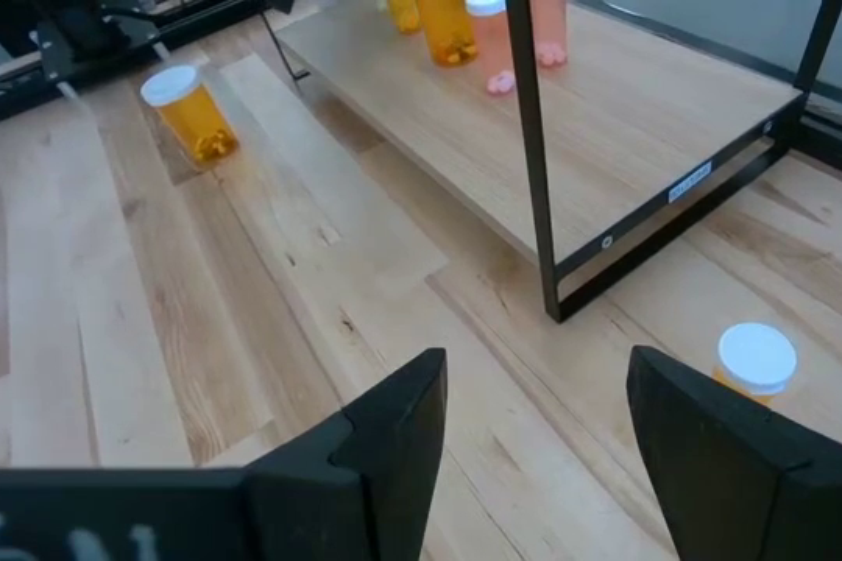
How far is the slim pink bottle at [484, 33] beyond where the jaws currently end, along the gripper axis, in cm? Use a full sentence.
The approach depth from the fingertips to the slim pink bottle at [484, 33] is about 25.9 cm.
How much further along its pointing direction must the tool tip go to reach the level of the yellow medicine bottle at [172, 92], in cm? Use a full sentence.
Counting only the direction the gripper points, the yellow medicine bottle at [172, 92] is ahead of the jaw tips by 32.1 cm.
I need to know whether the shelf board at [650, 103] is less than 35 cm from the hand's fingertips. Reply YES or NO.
YES
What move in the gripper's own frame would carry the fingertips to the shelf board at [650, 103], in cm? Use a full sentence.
Go 8.7 cm to the right, 5.0 cm up and 23.8 cm forward.
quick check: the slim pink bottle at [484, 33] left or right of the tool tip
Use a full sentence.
The slim pink bottle at [484, 33] is positioned to the gripper's left.
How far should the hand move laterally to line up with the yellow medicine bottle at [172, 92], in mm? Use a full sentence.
For the fingers to line up with the yellow medicine bottle at [172, 92], the hand should shift 262 mm to the left.
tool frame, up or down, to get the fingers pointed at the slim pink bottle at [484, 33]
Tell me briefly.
Move the gripper up.
